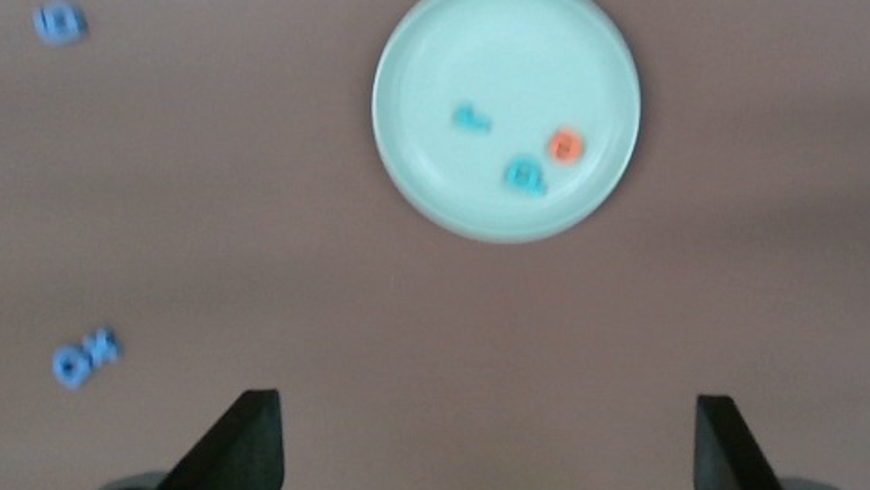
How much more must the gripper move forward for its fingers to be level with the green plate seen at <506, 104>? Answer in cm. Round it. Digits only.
39

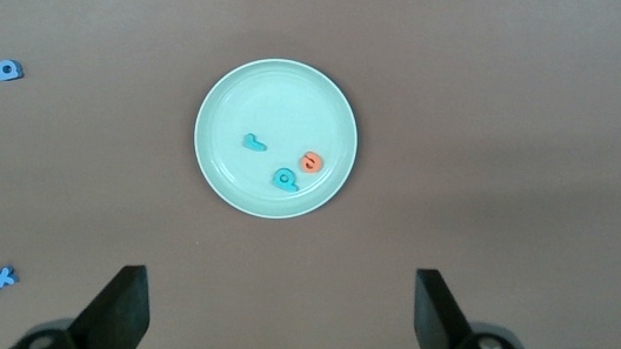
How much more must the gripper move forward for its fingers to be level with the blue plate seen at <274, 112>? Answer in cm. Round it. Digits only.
41

